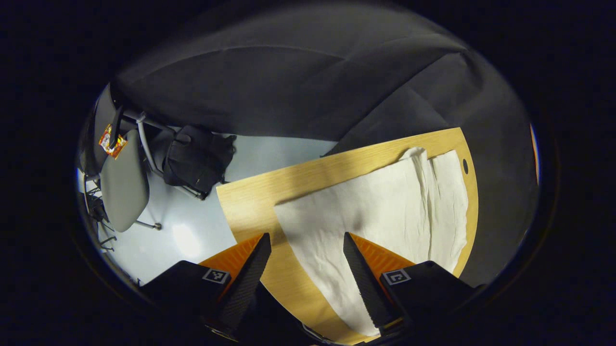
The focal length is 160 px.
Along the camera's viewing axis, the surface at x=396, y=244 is 19.6 cm out.
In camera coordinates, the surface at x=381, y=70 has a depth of 35.5 cm.
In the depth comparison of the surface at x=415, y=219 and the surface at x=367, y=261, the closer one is the surface at x=367, y=261.
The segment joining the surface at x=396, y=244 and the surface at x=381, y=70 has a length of 55.9 cm.
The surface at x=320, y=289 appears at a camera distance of 16.2 cm.
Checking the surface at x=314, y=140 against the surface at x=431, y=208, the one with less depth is the surface at x=431, y=208.
